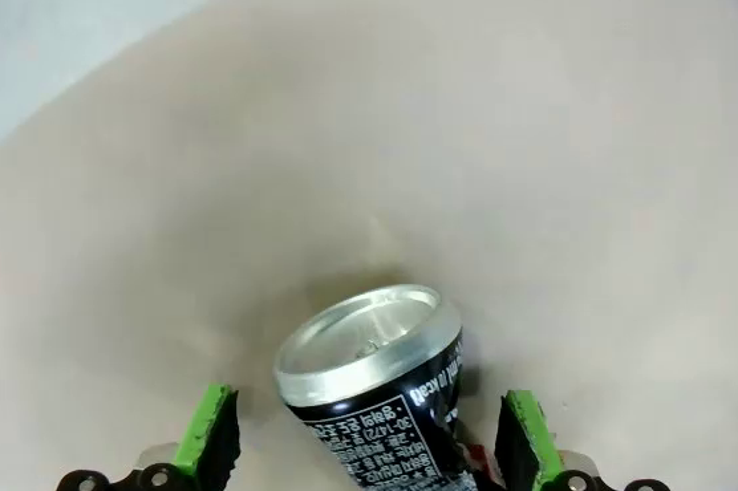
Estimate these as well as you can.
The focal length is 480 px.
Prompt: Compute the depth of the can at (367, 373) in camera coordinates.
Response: It's about 0.114 m away.

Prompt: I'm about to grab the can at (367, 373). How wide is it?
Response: It's about 0.046 m across.

